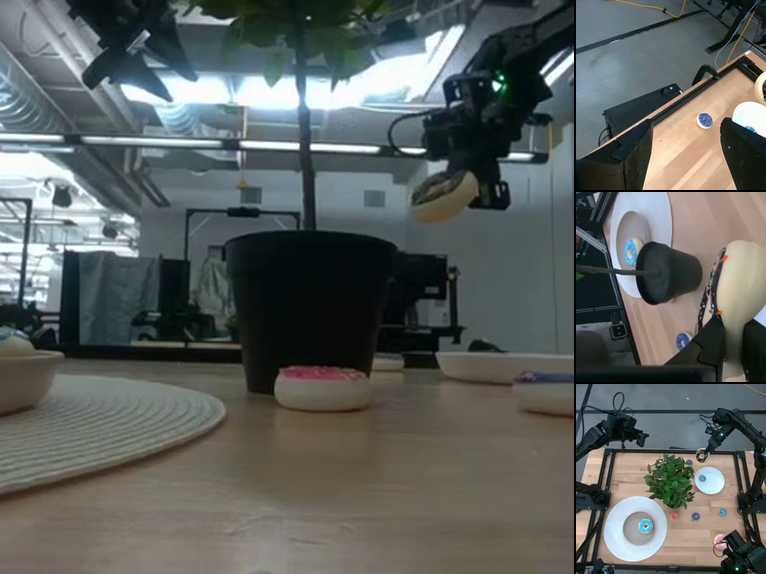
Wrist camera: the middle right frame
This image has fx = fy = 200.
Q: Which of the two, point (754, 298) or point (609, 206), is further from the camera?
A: point (609, 206)
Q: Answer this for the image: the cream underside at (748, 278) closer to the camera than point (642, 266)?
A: Yes.
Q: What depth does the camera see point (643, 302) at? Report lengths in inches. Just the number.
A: 25.1
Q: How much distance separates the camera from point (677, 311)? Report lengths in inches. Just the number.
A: 19.8
